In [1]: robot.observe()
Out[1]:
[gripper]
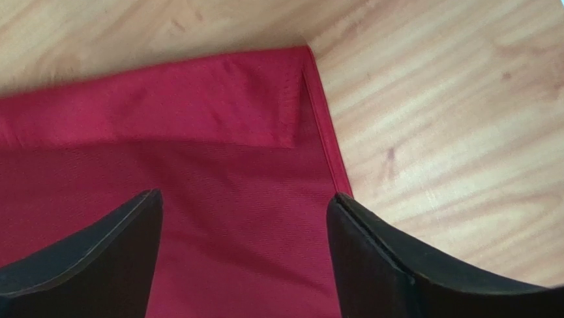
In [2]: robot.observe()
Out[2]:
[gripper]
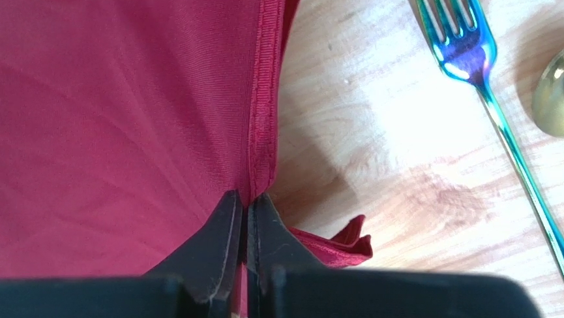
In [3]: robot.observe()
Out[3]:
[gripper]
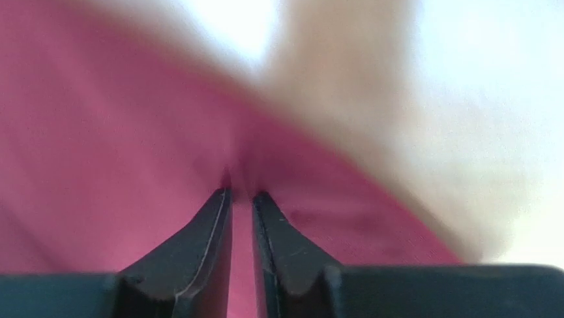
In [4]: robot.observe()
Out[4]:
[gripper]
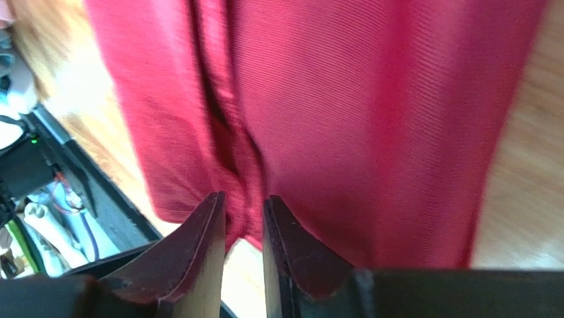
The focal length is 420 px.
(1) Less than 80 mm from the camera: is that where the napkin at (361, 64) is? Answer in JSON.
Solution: {"result": false}
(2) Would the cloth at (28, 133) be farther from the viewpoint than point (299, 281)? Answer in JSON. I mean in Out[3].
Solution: {"result": true}
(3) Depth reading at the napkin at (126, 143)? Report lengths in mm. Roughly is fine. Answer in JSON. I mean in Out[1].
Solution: {"result_mm": 242}
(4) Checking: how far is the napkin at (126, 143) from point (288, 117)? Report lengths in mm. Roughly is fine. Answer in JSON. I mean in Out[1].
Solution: {"result_mm": 98}
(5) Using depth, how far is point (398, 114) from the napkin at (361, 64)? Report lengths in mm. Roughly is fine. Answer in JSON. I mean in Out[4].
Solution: {"result_mm": 15}
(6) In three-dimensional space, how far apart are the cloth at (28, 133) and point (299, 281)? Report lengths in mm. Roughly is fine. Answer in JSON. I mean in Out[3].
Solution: {"result_mm": 130}
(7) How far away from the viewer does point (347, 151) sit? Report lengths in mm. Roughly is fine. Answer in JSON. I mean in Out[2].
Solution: {"result_mm": 218}
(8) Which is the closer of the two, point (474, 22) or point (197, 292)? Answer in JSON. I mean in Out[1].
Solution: {"result": "point (474, 22)"}
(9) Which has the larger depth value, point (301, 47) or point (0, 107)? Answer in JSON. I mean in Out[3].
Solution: {"result": "point (0, 107)"}
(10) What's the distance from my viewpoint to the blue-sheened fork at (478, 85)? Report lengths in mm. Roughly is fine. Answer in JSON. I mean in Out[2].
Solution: {"result_mm": 196}
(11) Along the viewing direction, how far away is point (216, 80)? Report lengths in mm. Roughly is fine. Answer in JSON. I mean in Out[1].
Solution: {"result_mm": 228}
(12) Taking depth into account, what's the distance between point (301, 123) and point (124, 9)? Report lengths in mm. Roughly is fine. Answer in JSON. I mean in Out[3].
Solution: {"result_mm": 61}
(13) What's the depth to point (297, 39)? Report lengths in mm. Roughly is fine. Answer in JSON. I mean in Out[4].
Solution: {"result_mm": 108}
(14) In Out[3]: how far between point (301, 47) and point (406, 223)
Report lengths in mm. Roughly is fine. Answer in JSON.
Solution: {"result_mm": 71}
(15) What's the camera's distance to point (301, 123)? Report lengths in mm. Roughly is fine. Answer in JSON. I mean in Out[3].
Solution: {"result_mm": 128}
